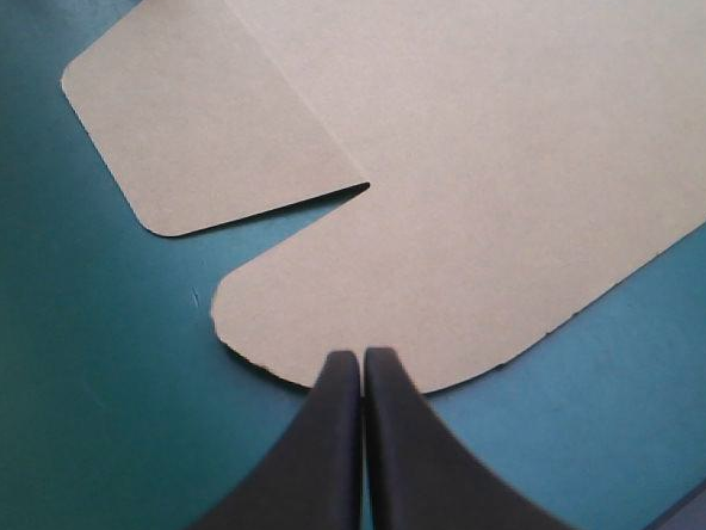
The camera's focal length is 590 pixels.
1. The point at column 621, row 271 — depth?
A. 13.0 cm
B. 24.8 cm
B
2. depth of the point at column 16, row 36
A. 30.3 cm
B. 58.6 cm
A
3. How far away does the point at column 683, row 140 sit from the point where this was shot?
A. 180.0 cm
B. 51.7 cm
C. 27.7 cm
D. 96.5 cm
C
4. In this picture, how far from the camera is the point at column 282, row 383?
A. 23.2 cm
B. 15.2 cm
A
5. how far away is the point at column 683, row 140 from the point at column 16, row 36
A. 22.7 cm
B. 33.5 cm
B
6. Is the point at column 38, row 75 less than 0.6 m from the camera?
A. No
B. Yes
B
